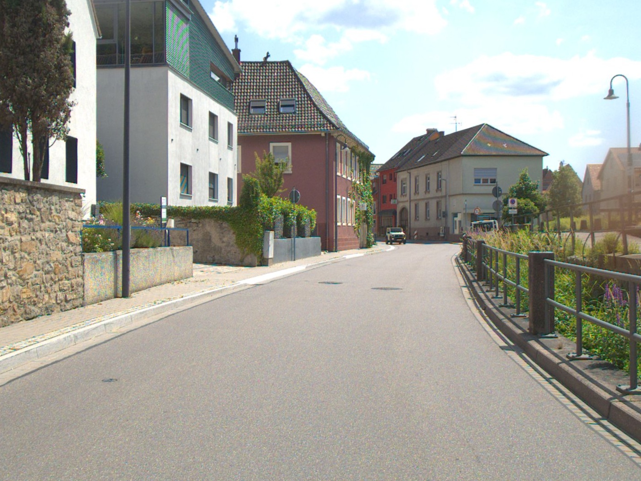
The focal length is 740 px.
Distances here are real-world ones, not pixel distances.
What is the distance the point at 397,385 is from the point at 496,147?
74.8 metres

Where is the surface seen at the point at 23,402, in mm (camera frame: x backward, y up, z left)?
(-6271, -1316, 2541)

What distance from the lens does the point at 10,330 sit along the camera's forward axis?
9443 mm

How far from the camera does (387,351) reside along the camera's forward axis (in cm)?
920

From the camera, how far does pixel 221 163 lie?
38383mm

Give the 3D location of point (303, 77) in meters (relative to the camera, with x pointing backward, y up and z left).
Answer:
(-55.98, 11.80, 1.28)

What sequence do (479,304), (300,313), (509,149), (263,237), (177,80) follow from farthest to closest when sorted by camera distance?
(509,149)
(177,80)
(263,237)
(479,304)
(300,313)

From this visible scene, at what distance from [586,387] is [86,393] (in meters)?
4.72

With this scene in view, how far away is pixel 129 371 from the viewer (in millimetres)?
7583

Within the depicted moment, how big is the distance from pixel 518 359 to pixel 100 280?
306 inches

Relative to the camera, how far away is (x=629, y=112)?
83.3ft

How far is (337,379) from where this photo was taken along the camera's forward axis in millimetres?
7409

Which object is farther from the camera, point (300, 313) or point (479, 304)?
point (479, 304)

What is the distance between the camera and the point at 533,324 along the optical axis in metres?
10.5

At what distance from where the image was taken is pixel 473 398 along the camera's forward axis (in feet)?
22.3

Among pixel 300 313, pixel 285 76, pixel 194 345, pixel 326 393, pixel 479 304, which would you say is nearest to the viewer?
pixel 326 393

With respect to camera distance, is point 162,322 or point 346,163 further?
point 346,163

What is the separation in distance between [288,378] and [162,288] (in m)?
9.29

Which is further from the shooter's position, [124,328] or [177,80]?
[177,80]

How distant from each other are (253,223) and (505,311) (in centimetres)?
1598

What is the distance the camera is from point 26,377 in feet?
23.7

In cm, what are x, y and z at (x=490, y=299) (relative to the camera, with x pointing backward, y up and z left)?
(-1503, -114, -344)

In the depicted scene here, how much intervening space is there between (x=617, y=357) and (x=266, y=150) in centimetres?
3986
